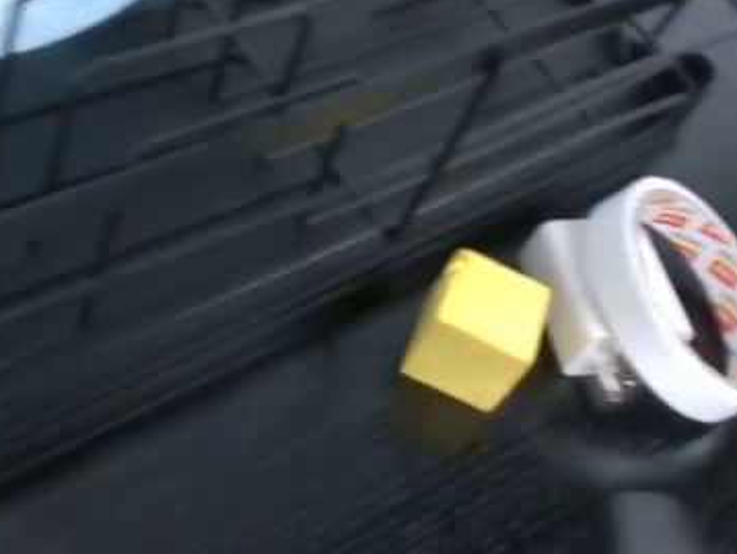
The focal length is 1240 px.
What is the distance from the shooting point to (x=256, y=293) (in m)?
0.445

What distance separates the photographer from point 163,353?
16.44 inches

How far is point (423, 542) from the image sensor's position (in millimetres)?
407

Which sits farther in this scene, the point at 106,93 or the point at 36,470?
the point at 106,93

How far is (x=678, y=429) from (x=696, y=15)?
286 mm

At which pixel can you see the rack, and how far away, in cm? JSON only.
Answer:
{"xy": [365, 75], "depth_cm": 53.7}

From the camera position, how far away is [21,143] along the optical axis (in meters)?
0.439

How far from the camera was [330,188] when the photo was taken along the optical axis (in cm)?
49.2

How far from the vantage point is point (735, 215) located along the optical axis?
1.877 ft

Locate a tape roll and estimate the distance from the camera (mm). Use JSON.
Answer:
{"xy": [682, 303], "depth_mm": 508}

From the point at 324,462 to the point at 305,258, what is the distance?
3.31 inches

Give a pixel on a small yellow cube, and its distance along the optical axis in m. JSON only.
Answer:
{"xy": [472, 326], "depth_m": 0.428}

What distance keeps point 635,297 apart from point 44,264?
0.210 m

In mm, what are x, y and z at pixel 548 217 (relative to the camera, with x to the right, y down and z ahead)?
(76, -25, 525)

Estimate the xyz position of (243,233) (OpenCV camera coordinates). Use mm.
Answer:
(-46, -16, 459)

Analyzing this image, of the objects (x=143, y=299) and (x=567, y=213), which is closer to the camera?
(x=143, y=299)

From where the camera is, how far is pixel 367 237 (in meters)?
0.481

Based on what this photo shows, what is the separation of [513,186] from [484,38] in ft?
0.302

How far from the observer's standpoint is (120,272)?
1.402 ft
